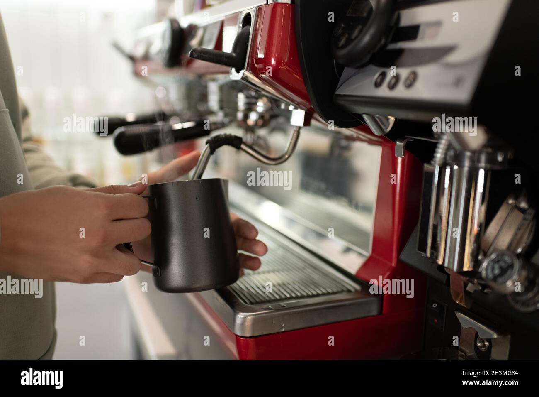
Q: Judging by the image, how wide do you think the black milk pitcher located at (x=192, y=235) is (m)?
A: 0.074 metres
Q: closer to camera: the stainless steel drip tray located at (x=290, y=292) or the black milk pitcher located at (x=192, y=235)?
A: The black milk pitcher
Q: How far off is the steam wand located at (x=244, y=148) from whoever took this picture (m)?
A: 0.696 metres
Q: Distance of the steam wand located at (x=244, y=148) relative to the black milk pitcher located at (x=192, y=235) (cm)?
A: 12.3 centimetres
